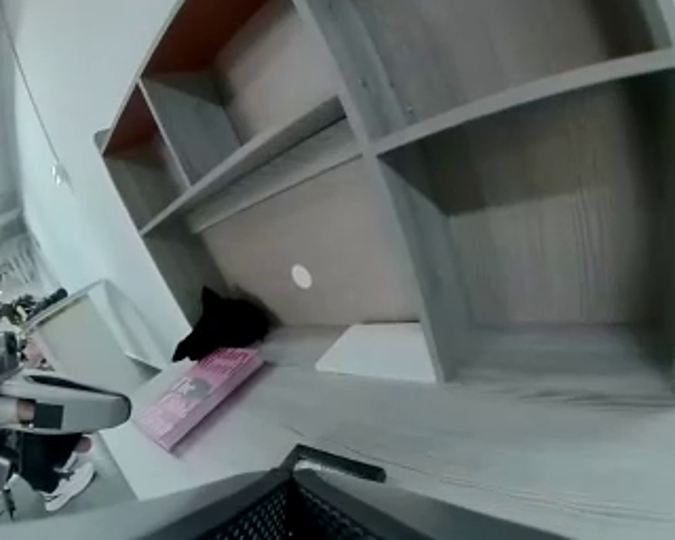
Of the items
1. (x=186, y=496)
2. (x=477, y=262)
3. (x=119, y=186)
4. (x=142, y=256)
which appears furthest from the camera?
(x=142, y=256)

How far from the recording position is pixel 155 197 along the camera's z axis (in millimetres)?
689

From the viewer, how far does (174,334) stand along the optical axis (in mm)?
1280

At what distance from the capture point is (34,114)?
1215 mm

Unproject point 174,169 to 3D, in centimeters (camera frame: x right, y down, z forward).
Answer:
(-38.0, -24.8, 69.4)

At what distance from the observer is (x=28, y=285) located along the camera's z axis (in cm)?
458.1

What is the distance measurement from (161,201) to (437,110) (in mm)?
636

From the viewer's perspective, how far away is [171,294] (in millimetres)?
703

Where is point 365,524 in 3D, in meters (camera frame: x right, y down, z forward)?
(0.009, 0.064, 0.066)

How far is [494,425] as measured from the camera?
271 millimetres

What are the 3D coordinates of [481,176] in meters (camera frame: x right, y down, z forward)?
(0.168, -0.111, 0.359)

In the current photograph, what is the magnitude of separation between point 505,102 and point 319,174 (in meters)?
0.309

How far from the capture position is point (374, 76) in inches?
12.27

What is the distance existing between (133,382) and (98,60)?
4.633ft

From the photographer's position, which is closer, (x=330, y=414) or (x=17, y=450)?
(x=17, y=450)

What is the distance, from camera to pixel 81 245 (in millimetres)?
1665

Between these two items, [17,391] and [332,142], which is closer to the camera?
[17,391]

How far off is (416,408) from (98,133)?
2.772ft

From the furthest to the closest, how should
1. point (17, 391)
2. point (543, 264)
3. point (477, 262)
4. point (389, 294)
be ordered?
point (389, 294)
point (477, 262)
point (543, 264)
point (17, 391)

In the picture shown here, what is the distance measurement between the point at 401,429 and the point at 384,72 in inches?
15.19

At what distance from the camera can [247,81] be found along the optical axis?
47.7 cm

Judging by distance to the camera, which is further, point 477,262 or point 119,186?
point 119,186

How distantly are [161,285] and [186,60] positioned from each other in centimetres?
87.4
